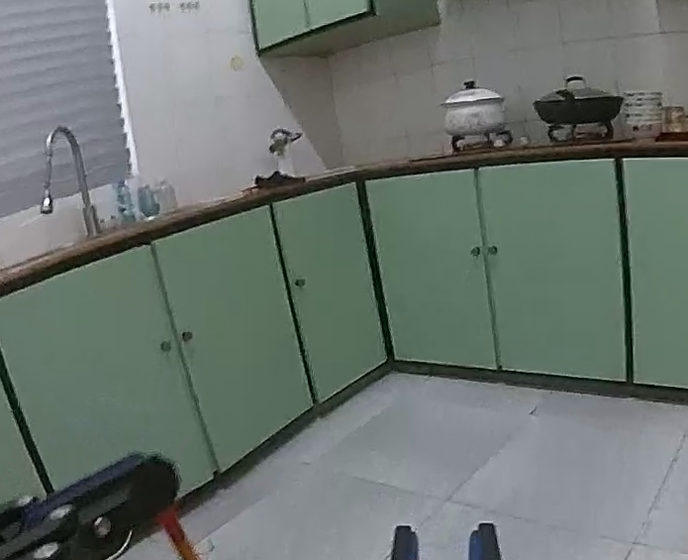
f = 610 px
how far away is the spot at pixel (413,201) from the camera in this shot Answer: 2078 mm
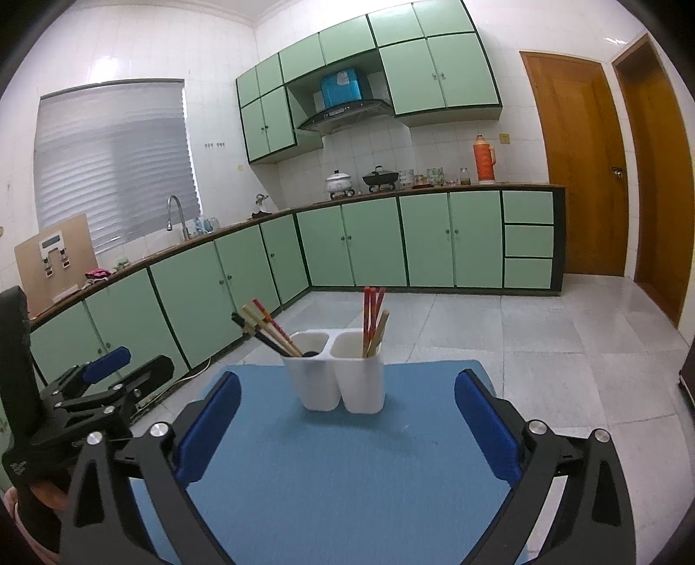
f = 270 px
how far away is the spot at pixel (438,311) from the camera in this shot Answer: 1696 mm
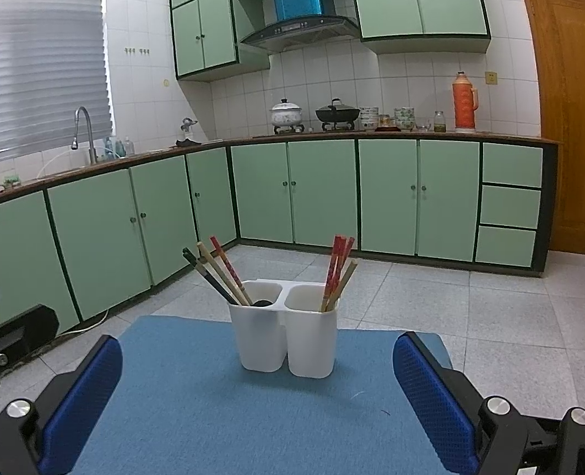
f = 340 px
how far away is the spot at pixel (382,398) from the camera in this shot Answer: 410 mm
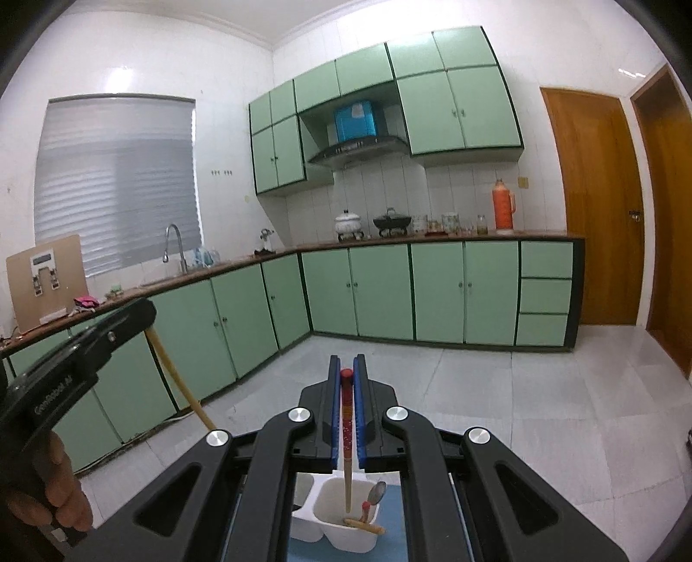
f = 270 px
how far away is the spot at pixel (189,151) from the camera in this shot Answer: 1705 mm
